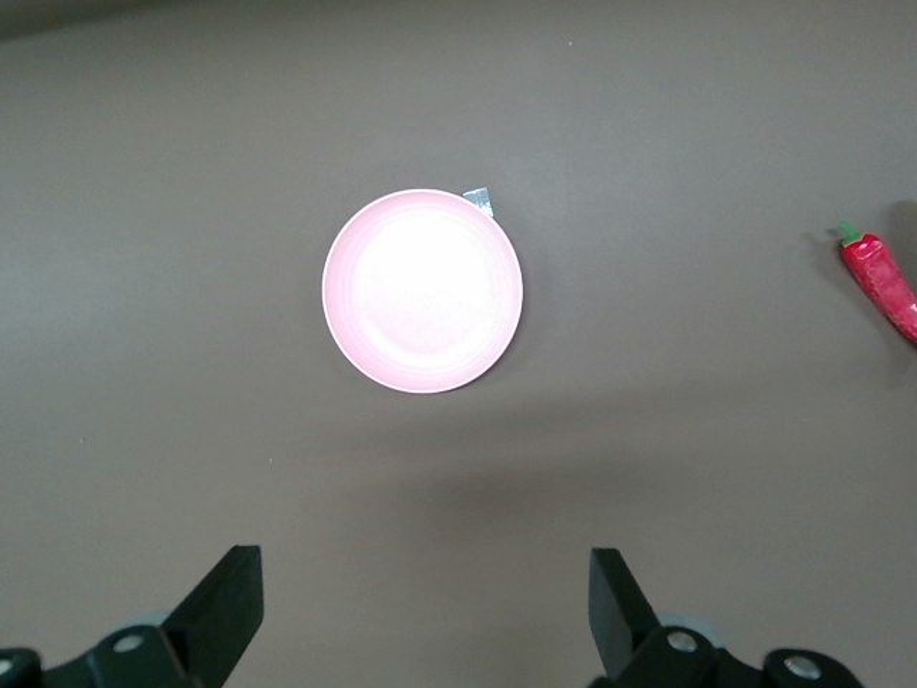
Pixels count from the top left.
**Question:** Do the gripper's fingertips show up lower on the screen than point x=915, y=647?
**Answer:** no

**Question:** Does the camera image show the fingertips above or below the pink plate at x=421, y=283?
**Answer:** below

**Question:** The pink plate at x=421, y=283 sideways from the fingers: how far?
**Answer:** left 1.2 inches

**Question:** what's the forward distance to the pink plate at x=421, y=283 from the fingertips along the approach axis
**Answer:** about 15.7 inches

